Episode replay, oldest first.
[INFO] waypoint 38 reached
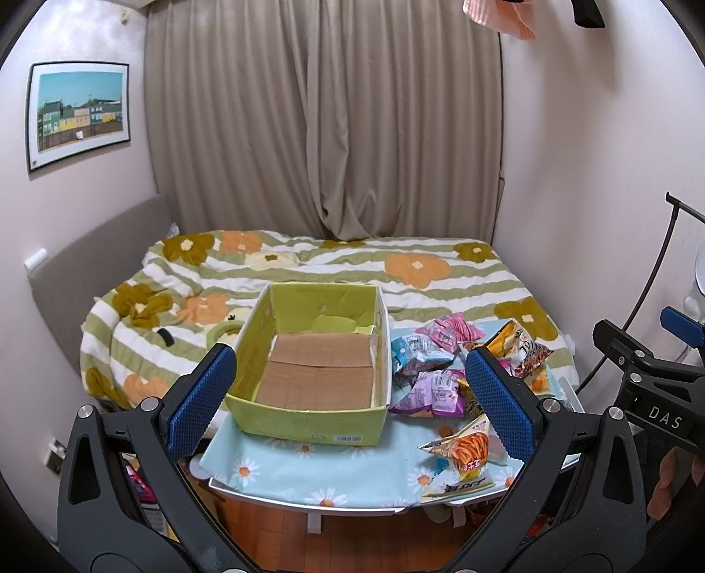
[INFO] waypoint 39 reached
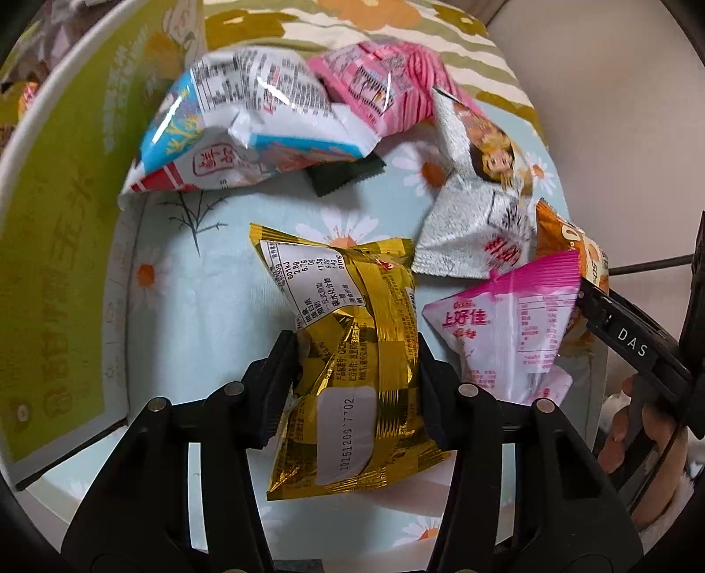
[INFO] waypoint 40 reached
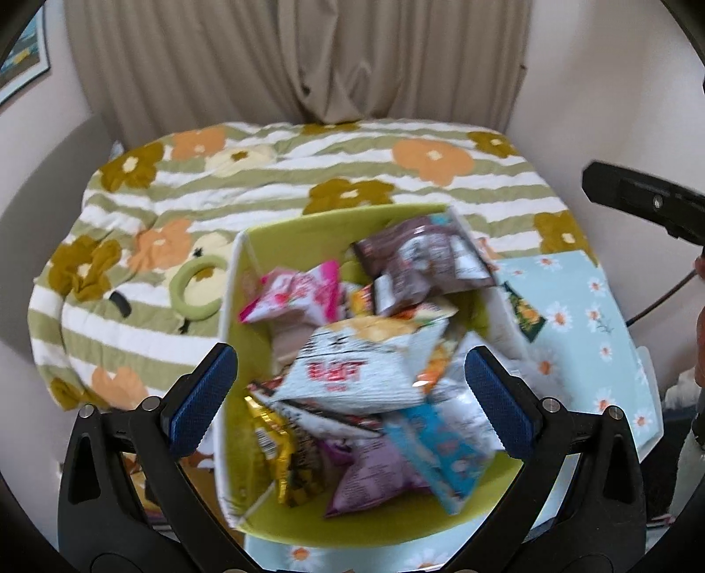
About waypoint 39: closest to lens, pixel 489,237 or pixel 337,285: pixel 337,285
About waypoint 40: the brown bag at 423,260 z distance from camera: 23 centimetres
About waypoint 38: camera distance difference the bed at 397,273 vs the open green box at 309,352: 63 centimetres
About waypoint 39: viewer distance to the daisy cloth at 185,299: 14 centimetres
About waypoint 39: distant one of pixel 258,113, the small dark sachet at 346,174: the small dark sachet at 346,174
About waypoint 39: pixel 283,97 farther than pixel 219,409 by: 3 centimetres
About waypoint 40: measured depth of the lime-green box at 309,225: 29 centimetres
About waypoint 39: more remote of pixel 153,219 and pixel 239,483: pixel 153,219
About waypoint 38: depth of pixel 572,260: 85 centimetres
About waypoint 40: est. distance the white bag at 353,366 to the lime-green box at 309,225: 17 centimetres
